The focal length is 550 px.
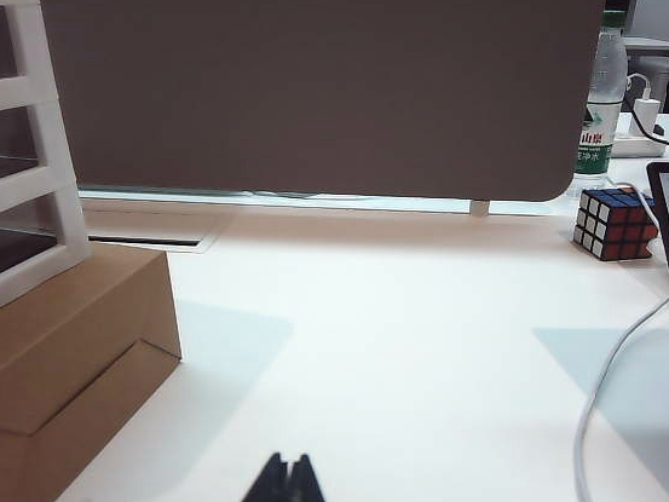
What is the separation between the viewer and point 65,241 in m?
0.341

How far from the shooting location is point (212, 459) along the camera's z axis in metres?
0.322

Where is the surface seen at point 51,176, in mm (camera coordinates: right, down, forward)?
(-162, -43, 321)

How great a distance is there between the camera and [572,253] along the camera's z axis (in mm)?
587

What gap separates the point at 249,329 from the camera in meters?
0.450

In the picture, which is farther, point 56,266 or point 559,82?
point 559,82

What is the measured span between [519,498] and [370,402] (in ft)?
0.360

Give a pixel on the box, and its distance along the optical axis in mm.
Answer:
[47,374], 281 mm

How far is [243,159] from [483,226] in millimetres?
303

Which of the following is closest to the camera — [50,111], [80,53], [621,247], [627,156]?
[50,111]

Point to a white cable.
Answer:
(584,423)

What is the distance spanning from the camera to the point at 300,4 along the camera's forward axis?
1.960 ft

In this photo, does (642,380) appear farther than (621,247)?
No

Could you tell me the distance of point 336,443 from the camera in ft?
1.094

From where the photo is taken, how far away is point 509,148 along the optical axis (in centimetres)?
63.9

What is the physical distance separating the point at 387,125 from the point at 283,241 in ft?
0.599

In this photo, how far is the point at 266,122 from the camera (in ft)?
2.164

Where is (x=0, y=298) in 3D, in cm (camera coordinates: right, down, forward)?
(-17.8, 2.5, 29.7)

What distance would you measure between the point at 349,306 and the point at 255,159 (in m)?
0.279
